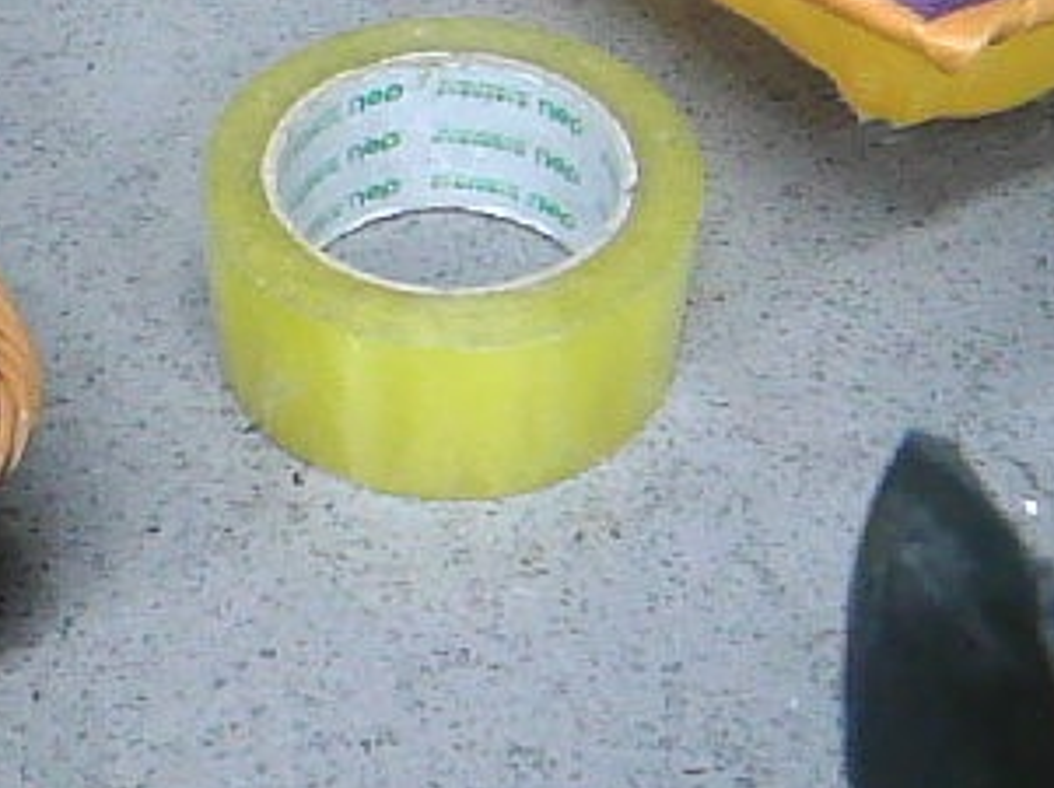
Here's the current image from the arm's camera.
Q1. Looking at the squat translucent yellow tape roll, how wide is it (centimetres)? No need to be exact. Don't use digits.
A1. Ten centimetres.

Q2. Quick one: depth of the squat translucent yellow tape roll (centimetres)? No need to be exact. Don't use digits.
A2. Thirty-five centimetres.

